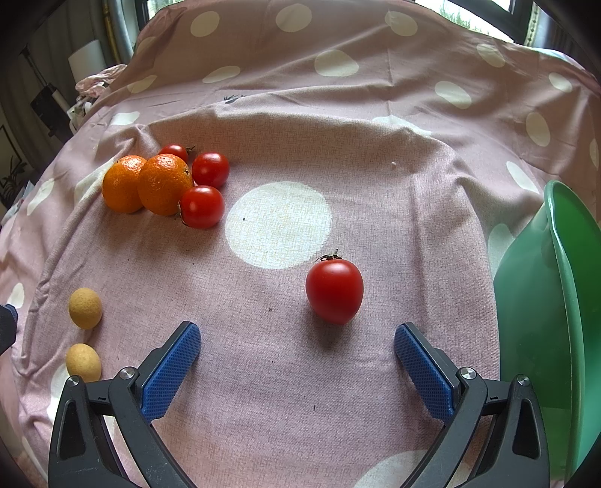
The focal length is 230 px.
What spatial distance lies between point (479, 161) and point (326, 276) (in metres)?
0.245

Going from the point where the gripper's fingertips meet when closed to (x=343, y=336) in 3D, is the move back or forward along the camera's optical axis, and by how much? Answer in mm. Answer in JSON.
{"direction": "back", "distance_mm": 22}

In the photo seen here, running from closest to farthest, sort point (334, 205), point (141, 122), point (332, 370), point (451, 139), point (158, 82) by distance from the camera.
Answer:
point (332, 370) → point (334, 205) → point (451, 139) → point (141, 122) → point (158, 82)

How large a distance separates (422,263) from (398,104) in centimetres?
24.0

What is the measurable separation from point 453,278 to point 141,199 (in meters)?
0.193

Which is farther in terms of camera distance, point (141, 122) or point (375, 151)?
point (141, 122)

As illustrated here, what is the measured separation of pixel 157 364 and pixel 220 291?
0.058 meters

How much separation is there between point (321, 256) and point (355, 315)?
3.9 centimetres

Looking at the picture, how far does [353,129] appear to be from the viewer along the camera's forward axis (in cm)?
15.3

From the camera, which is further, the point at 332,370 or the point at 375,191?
the point at 375,191

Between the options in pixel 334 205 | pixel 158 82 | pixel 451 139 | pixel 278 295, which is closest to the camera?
pixel 278 295

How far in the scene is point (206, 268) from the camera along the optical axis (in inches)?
5.00

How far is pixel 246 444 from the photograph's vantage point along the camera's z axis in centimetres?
8.1

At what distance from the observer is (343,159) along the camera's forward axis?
15.8 cm

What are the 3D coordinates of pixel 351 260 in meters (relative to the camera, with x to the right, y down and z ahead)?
(0.029, 0.001, 0.129)

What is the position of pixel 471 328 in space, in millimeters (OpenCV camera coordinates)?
(80, 33, 83)

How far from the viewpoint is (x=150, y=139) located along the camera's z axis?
162mm

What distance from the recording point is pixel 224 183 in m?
0.161

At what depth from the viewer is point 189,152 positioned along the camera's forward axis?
167 mm

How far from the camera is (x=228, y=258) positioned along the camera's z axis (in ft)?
0.428

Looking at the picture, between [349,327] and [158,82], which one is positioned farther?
[158,82]

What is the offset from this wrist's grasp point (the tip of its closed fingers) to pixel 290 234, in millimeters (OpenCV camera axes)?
(-7, -50, 9)

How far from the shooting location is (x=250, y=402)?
3.63 inches

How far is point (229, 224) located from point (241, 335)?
0.233 feet

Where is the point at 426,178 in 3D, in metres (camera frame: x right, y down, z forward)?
(0.088, -0.055, 0.138)

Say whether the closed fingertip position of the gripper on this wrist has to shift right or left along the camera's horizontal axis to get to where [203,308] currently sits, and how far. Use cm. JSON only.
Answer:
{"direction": "left", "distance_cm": 5.3}

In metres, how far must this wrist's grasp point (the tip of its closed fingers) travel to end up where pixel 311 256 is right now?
0.037
